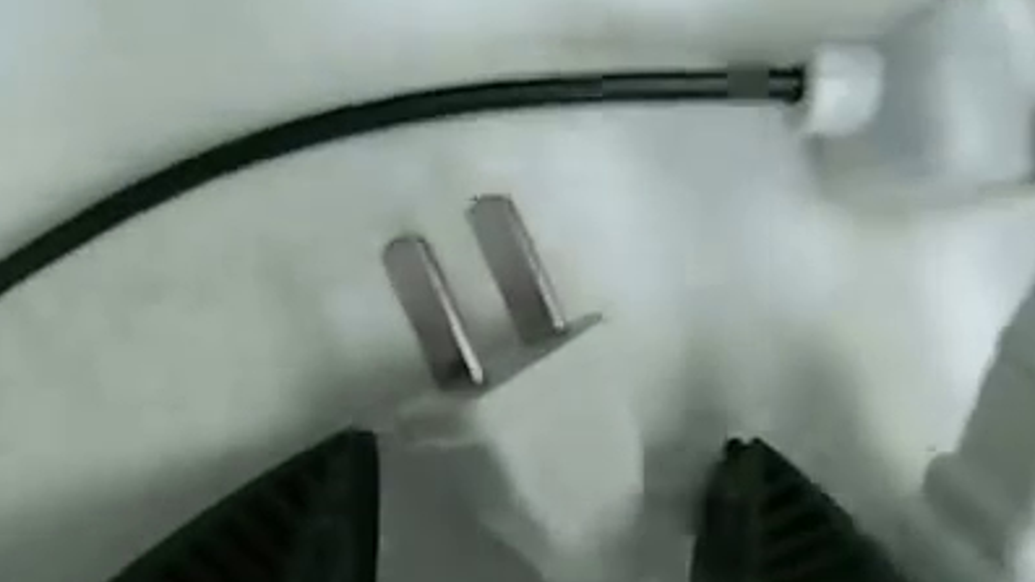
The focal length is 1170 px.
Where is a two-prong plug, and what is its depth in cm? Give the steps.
Pixel: (535, 437)
Opposite edges: (397, 237), (630, 545)
Size in pixels = √((630 − 397)² + (545 − 237)²) = 386 px
Real size ≈ 4.2 cm
Depth = focal length × real size / size in pixels = 1170 × 4.2 / 386 = 12.7 cm
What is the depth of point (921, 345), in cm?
13.6
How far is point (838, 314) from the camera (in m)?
0.135
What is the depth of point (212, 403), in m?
0.126
